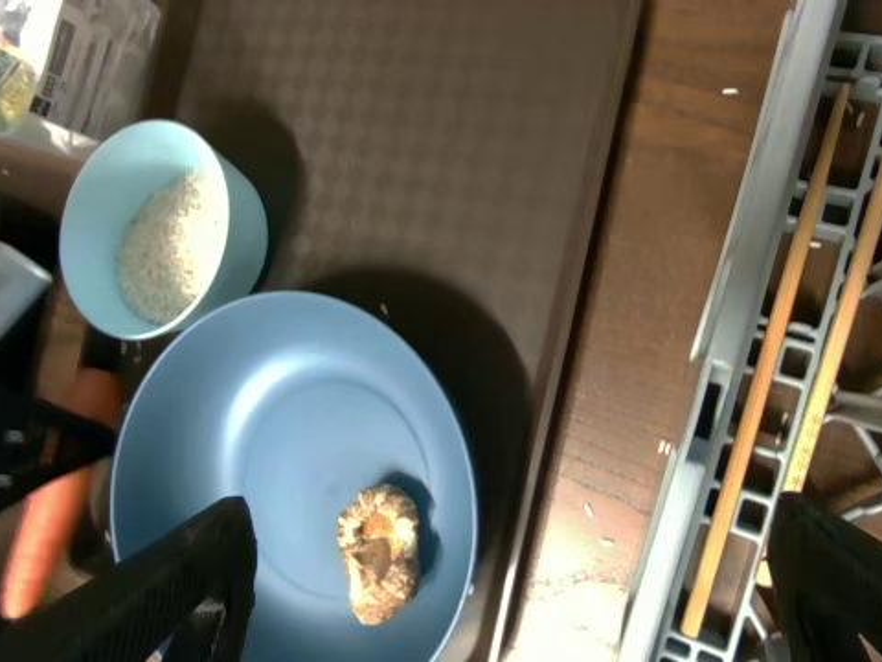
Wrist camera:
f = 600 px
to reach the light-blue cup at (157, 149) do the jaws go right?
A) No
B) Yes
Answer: A
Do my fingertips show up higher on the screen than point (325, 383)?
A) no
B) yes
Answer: A
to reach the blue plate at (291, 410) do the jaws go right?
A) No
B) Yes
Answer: A
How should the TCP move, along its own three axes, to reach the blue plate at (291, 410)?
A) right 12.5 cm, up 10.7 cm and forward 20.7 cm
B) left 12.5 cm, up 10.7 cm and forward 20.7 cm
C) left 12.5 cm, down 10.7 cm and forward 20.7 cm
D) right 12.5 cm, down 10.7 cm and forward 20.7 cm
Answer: C
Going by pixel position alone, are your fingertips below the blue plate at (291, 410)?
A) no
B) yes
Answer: B
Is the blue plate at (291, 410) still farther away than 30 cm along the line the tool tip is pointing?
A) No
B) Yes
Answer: A
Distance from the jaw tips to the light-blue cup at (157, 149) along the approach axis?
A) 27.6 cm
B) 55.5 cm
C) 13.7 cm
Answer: A
